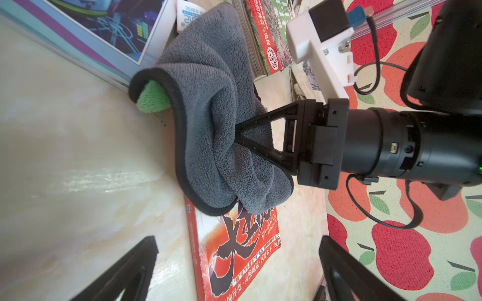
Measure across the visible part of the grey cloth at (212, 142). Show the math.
Physical size ≈ 15.5 cm
Opposite edges: (177, 37), (233, 205)
Size in the image = √((233 − 177)² + (205 − 37)²) = 177 px
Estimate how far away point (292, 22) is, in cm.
14.0
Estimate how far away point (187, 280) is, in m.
0.158
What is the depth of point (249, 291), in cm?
22.7
